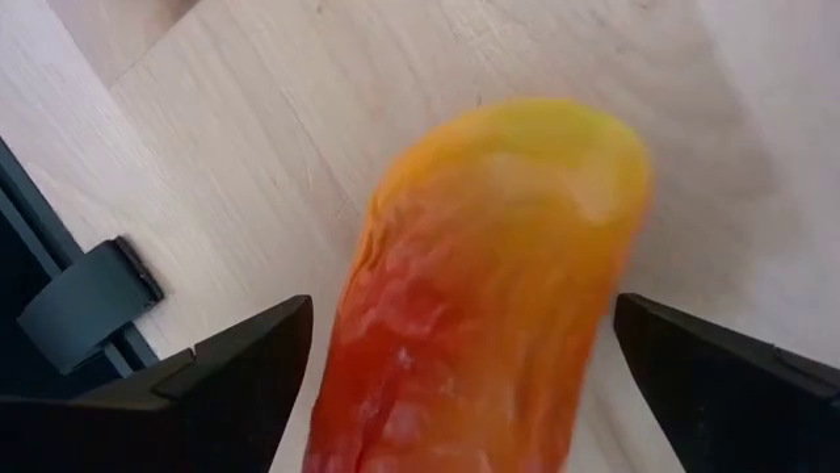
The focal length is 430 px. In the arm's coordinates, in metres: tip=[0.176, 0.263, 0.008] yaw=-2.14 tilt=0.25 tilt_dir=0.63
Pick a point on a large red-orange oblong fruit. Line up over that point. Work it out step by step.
Large red-orange oblong fruit: at (512, 197)
Spot straight below the gripper: (463, 311)
Error right in the image: about 0.011 m
Error up in the image: about 0.034 m
Image right, in the arm's axes = (cos(yaw), sin(yaw)) = (cos(-2.14), sin(-2.14)) = (-0.539, -0.842)
Image up, in the arm's axes = (-sin(yaw), cos(yaw)) = (0.842, -0.539)
Move = error right * image right + error up * image up = 0.011 * (-0.539, -0.842) + 0.034 * (0.842, -0.539) = (0.023, -0.028) m
Goal = tip + move = (0.176, 0.263) + (0.023, -0.028) = (0.199, 0.235) m
Distance to move = sqrt(0.023^2 + (-0.028)^2) = 0.036 m
Already lined up (within 0.02 m)? 0.036 >= 0.02, so no
